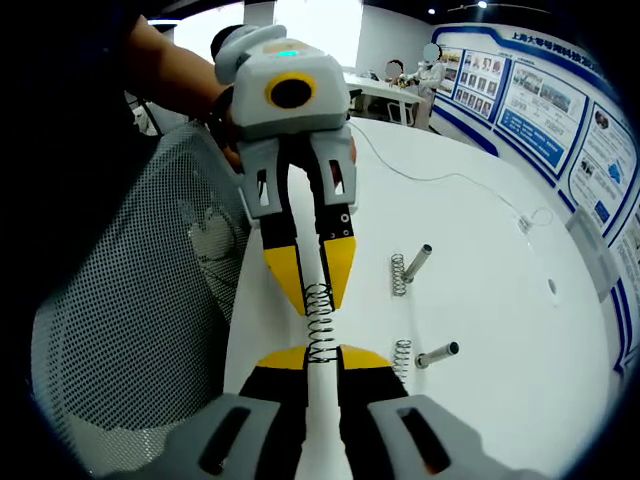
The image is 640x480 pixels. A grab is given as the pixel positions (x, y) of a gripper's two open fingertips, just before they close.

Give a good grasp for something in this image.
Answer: [[427, 341], [444, 369]]

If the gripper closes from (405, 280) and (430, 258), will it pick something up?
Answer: Yes

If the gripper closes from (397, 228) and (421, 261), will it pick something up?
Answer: No

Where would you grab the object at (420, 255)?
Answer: [[406, 250], [416, 281]]

